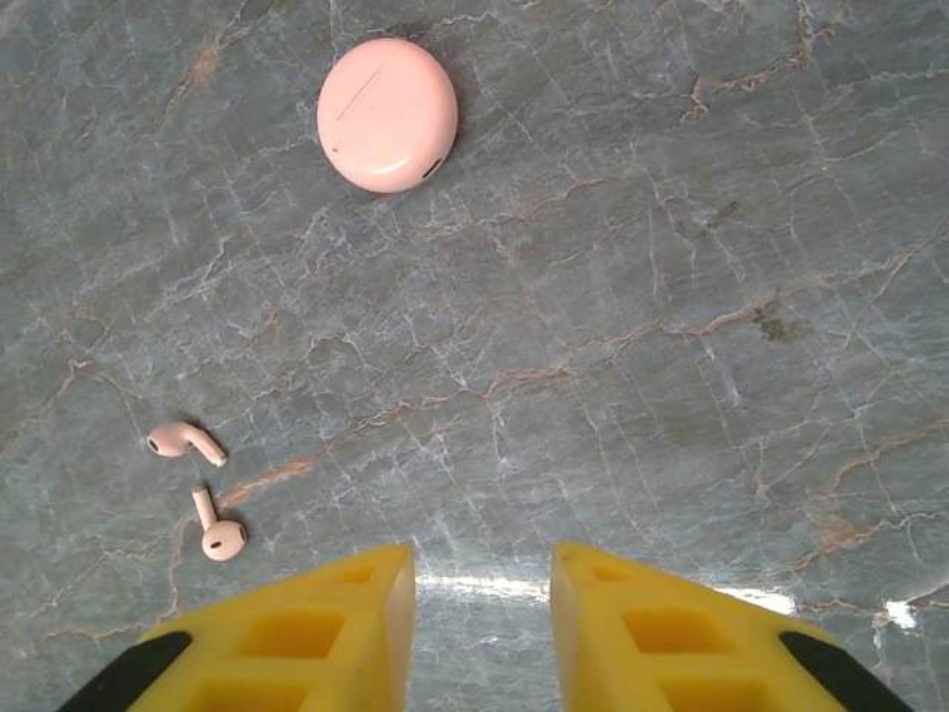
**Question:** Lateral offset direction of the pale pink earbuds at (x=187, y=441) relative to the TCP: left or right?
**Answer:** Left, I think.

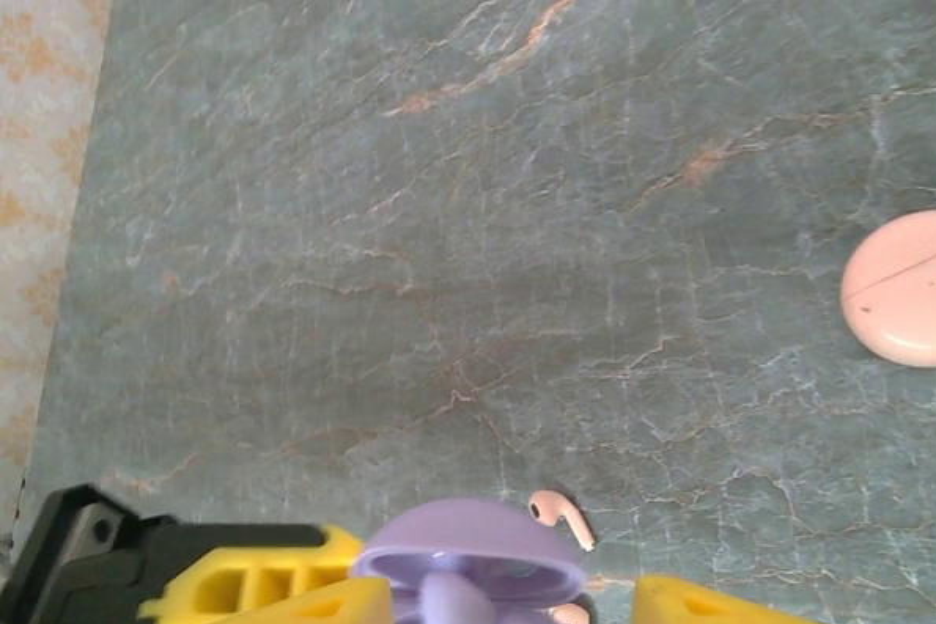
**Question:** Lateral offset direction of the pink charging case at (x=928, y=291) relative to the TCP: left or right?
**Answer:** Right, I think.

